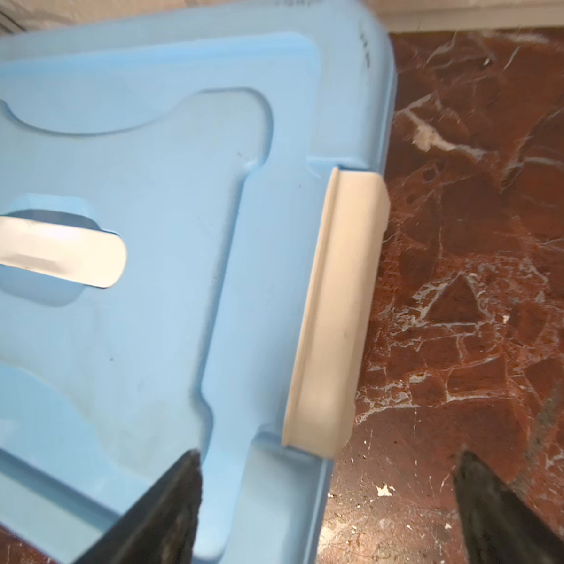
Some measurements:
Input: Distance and direction, both horizontal and vertical, from the gripper's aim to the blue lid, in cm? Answer in JSON. Positive means right and up.
Output: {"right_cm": -7.2, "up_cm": 8.1}
Input: How far does the blue lid lie from the point of view of this shot, in cm? Answer in JSON.
Output: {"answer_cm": 15.5}
